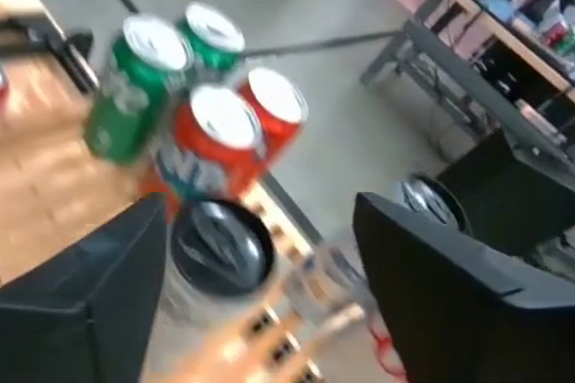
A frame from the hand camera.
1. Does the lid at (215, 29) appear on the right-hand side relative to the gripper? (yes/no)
no
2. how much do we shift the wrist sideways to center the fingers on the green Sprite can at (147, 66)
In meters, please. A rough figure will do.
0.07 meters to the left
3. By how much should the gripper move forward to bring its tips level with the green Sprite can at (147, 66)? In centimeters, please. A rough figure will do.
~21 centimeters
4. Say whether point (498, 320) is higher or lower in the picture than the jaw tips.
lower
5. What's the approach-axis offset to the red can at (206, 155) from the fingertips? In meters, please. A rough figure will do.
~0.17 meters
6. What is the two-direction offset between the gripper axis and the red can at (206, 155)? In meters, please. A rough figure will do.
0.03 meters to the left and 0.06 meters down
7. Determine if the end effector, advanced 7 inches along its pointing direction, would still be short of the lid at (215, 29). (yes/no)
yes
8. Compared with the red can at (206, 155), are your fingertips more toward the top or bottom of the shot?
bottom
